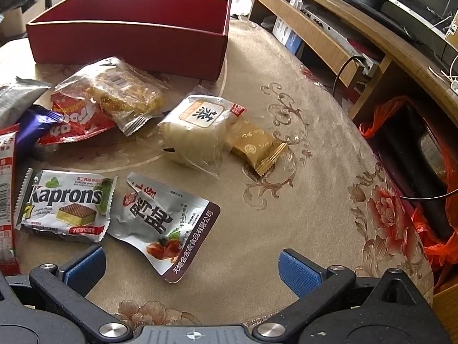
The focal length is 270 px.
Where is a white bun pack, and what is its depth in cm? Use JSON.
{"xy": [195, 129], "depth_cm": 21.8}
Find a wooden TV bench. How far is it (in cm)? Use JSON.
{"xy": [356, 25], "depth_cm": 36.8}
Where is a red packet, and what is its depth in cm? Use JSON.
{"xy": [76, 119], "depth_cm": 24.6}
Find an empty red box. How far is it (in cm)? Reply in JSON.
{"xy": [130, 29], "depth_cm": 27.1}
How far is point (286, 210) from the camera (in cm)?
23.5
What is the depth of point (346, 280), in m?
0.074
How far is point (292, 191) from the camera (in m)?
0.247
